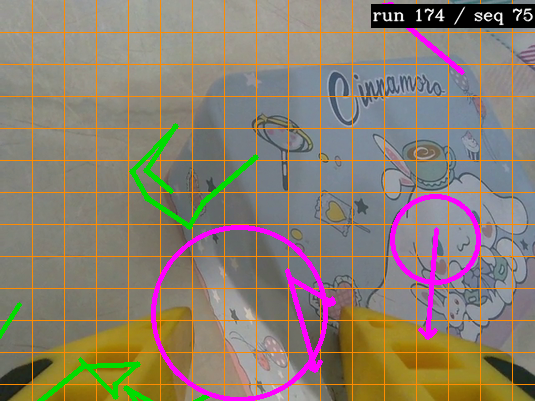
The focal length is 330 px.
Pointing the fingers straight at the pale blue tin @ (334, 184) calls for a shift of 2.4 centimetres to the right and 2.9 centimetres up.
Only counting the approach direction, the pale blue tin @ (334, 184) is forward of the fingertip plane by 3.5 centimetres.
